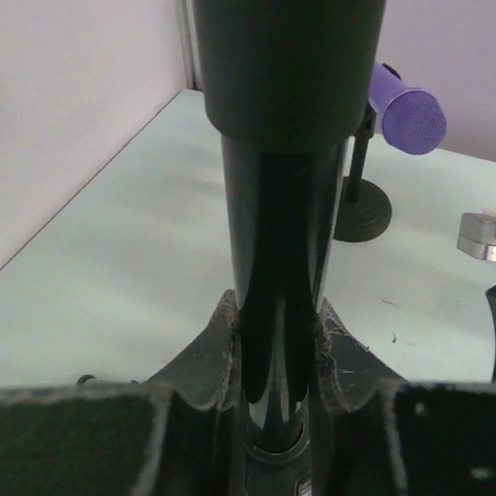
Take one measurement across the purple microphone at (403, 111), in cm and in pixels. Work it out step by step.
Real size ≈ 4.4 cm
Edges: (386, 140), (417, 88)
Apparent size = √((417 − 386)² + (140 − 88)²) = 61 px
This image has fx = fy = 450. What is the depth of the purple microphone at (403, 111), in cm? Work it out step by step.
Distance = focal length × real size ÷ apparent size = 450 × 4.4 ÷ 61 = 32.5 cm
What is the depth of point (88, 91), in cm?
56.7
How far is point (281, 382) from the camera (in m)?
0.112
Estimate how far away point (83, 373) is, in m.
0.435
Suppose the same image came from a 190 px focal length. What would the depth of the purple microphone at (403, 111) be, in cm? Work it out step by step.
Distance = focal length × real size ÷ apparent size = 190 × 4.4 ÷ 61 = 13.7 cm
